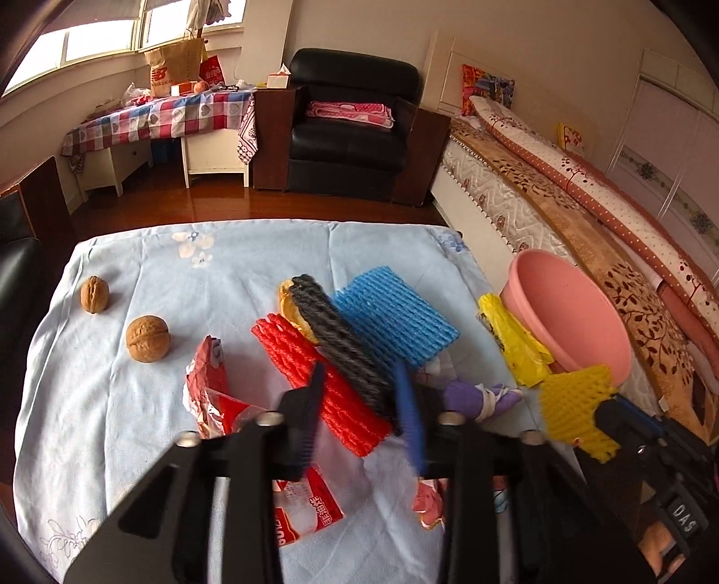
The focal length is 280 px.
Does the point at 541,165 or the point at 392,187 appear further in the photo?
the point at 392,187

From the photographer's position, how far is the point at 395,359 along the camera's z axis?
0.167 m

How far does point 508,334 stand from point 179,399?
0.267 meters

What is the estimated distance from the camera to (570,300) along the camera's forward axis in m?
0.353

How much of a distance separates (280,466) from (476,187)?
114.2cm

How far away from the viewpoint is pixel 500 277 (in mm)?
861

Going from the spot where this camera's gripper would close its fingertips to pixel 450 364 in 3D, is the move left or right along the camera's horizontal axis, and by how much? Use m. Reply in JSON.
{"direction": "right", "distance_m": 0.059}

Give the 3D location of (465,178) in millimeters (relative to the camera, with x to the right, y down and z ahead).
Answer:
(449, -510, 1053)

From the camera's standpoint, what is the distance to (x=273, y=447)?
0.220ft

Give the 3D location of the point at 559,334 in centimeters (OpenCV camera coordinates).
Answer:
(33.8, 6.5, 37.9)

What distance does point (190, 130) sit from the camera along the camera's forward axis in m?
0.958

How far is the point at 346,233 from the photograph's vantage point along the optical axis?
0.299 metres

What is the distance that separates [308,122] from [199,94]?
1.871ft

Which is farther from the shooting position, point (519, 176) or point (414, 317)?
point (519, 176)

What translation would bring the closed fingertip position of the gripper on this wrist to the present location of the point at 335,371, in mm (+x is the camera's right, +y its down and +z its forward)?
(-13, 4, 8)

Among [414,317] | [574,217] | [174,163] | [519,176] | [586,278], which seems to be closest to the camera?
[414,317]

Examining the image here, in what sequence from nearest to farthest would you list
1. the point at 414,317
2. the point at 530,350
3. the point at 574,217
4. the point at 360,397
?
the point at 360,397 < the point at 414,317 < the point at 530,350 < the point at 574,217

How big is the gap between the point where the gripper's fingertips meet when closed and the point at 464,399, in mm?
84

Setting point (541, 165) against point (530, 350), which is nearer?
point (530, 350)

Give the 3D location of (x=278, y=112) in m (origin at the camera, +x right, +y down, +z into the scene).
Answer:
(-0.360, -0.805, 0.976)

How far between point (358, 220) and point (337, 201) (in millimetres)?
177

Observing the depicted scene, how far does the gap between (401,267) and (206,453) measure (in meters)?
0.261

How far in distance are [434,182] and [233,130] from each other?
1.051 meters

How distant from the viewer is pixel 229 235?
0.264m

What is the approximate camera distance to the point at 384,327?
0.183 meters

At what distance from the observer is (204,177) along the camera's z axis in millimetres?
1329

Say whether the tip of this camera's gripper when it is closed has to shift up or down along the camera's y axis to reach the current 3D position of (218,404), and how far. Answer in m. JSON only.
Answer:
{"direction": "down", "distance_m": 0.021}
